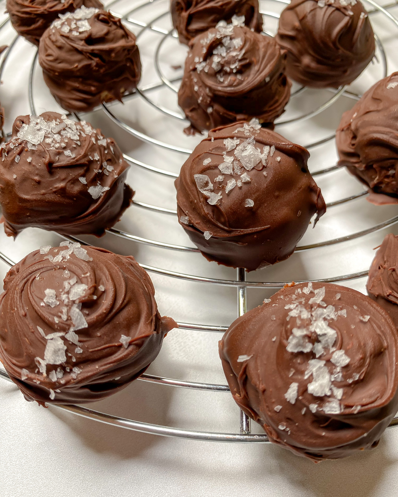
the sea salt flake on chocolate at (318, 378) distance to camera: 12.6 cm
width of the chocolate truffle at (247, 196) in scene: 3.8 cm
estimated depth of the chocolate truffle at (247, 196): 14.5 cm
